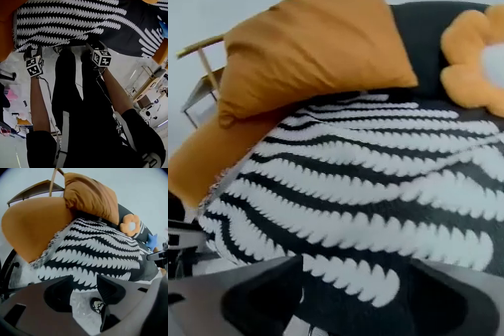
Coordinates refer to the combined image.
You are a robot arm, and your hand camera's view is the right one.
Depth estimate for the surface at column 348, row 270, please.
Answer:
Approx. 0.121 meters
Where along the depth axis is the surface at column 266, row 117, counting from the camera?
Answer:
Approx. 0.456 meters
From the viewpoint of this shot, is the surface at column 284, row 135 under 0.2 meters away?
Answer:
No
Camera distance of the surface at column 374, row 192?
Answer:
Approx. 0.174 meters
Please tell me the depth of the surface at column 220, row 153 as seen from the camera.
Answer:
Approx. 0.374 meters
